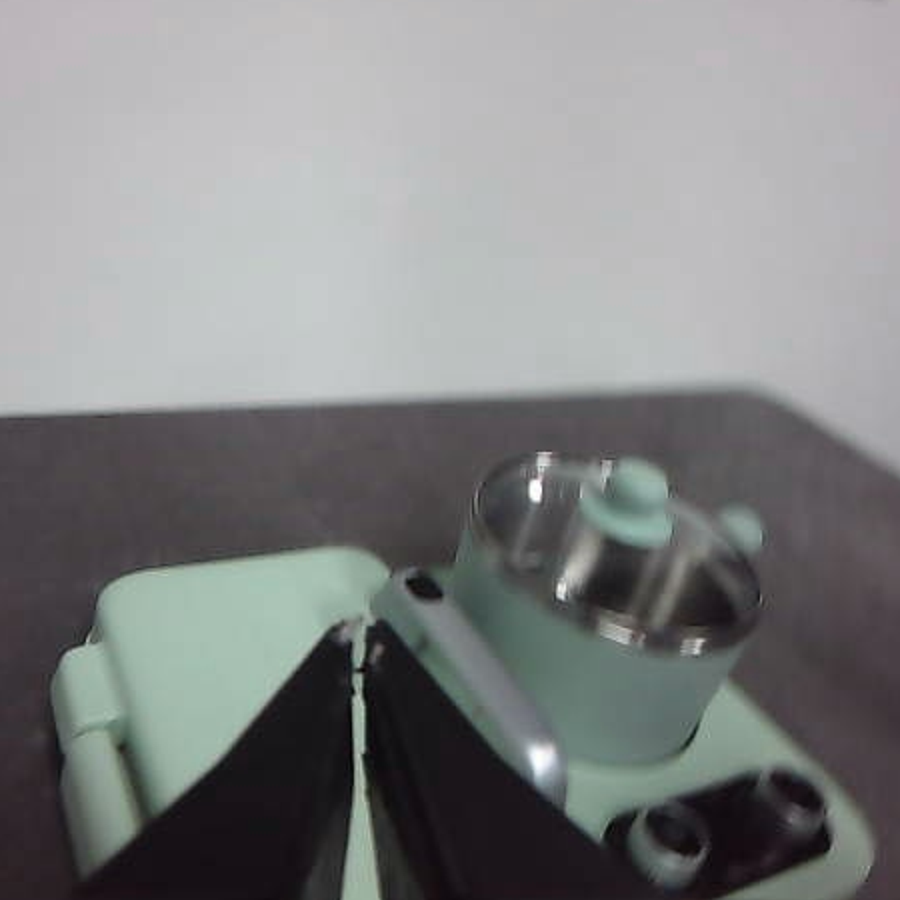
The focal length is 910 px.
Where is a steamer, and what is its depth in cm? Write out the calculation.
Location: (605, 655)
Edges: (462, 540), (730, 668)
Apparent size = √((730 − 462)² + (668 − 540)²) = 297 px
Physical size ≈ 14.5 cm
Depth = focal length × physical size / apparent size = 910 × 14.5 / 297 = 44.4 cm
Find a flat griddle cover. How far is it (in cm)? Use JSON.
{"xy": [215, 645], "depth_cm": 43.9}
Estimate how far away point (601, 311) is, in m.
0.98
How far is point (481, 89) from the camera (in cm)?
77.6
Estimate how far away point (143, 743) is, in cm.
38.8
